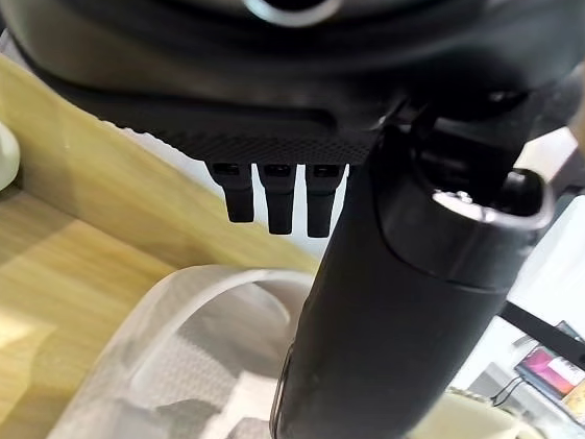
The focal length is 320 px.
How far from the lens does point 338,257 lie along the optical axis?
0.223ft

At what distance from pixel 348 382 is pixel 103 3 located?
0.09 m

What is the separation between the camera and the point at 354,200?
6.3 cm

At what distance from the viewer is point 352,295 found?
67 mm

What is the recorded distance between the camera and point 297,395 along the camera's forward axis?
0.09 metres

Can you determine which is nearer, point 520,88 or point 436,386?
point 520,88

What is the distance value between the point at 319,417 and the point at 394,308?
4.9cm

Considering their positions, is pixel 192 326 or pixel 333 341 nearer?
pixel 333 341

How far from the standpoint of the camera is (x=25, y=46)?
0.178ft

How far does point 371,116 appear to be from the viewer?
2.24 inches

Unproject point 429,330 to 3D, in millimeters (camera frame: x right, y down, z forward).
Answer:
(28, 23, 63)

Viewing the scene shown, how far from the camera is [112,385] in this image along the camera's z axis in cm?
10.2

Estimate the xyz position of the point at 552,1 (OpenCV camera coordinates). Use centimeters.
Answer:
(3.4, -2.9, 4.0)

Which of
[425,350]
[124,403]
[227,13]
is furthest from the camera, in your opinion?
[124,403]

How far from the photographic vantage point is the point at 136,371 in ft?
0.35

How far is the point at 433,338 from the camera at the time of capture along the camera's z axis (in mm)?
64

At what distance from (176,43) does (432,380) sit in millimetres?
83

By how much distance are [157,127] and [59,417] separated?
111mm

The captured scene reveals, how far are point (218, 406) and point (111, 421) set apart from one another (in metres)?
0.06

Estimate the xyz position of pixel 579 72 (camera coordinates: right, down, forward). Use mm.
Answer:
(51, -26, 53)

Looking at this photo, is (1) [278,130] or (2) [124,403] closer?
(1) [278,130]

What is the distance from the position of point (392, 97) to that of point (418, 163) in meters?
0.01

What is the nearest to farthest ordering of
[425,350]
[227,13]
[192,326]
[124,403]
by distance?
[227,13] < [425,350] < [124,403] < [192,326]
